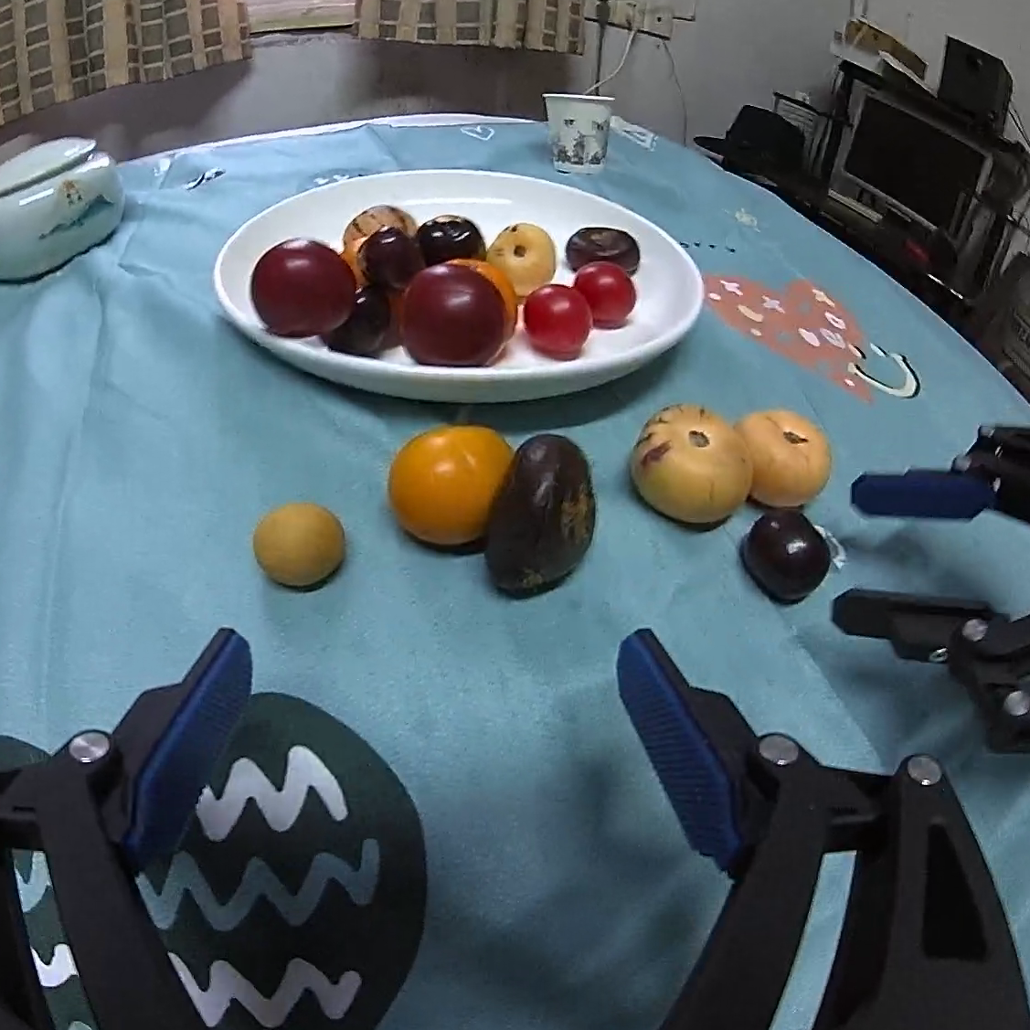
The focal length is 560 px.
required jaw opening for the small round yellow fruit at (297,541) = 1 in
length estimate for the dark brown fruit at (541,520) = 2 in
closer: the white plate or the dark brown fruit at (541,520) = the dark brown fruit
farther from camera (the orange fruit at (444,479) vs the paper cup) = the paper cup
